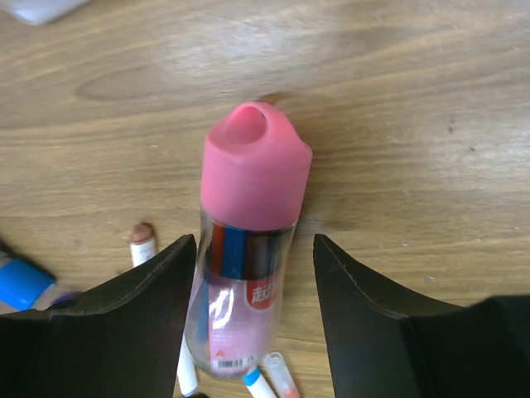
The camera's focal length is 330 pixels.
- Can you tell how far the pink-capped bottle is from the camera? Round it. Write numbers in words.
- Eleven centimetres.
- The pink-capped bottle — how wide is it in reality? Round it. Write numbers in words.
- Four centimetres.
